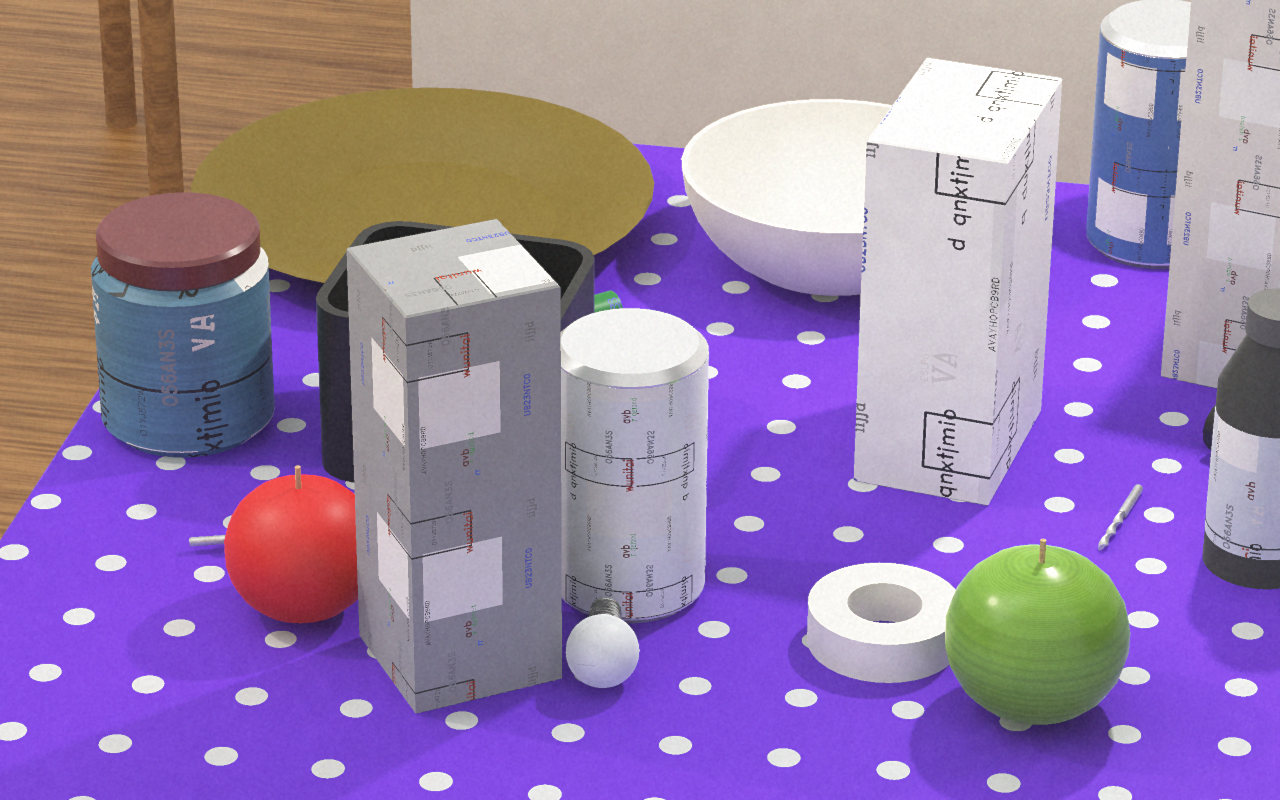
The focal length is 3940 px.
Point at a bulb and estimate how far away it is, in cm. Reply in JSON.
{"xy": [602, 646], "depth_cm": 162.7}
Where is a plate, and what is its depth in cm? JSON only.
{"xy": [426, 171], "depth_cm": 206.5}
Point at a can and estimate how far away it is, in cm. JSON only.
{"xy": [1137, 131], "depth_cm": 194.5}
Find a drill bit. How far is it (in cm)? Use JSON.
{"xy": [1121, 515], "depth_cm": 176.5}
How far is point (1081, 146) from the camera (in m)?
2.423
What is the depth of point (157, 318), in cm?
176.9
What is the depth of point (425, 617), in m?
1.606
